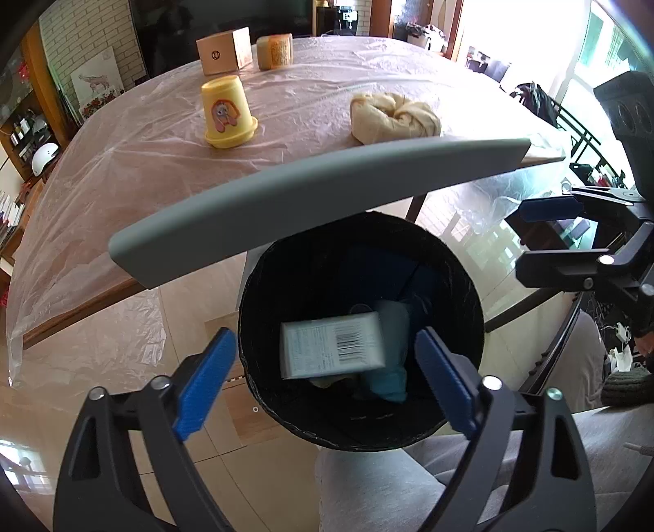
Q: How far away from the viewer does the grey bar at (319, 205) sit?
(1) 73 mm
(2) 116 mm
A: 2
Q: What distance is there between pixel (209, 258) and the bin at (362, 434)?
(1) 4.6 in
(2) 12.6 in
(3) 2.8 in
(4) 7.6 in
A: 4
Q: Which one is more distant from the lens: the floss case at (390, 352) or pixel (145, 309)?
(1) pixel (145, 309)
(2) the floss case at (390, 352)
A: 1
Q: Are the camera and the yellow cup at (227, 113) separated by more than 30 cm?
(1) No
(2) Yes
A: 1
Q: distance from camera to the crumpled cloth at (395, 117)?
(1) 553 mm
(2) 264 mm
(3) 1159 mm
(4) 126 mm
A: 4
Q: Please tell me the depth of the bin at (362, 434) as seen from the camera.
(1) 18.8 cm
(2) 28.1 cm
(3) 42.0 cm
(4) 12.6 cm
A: 1
